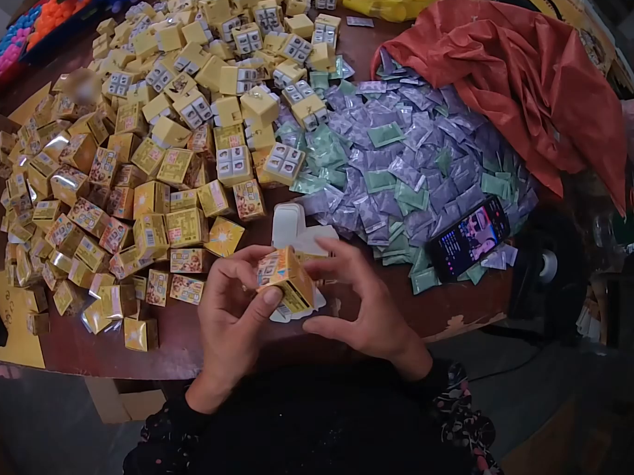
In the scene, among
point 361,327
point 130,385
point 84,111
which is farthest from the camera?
point 130,385

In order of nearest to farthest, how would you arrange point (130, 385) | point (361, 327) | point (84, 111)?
point (361, 327)
point (84, 111)
point (130, 385)

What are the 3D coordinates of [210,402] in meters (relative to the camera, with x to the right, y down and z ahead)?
(-0.111, 0.180, 0.256)

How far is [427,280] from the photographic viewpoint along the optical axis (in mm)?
415

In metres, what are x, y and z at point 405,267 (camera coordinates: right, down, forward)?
(0.136, 0.045, 0.419)

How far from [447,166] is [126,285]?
0.516m

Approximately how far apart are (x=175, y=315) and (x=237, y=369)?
20.2 cm

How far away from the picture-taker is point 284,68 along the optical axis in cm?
40.0

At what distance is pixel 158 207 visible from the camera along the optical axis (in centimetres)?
34.5

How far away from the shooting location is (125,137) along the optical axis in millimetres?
343

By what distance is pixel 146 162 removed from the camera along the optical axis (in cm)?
35.1

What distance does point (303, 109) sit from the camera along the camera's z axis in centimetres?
38.5

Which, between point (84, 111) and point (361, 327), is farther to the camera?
point (84, 111)

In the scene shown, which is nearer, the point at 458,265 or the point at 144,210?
the point at 144,210

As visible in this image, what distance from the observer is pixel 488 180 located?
16.11 inches

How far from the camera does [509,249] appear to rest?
42.0 centimetres

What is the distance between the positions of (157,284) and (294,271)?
225 mm

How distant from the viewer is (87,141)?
286 mm

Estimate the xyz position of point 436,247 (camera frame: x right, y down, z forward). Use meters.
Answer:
(0.184, 0.014, 0.410)

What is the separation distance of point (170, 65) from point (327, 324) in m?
0.432

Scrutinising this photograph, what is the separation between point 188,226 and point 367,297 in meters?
0.239

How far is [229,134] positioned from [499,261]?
48.4cm

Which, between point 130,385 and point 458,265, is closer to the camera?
point 458,265
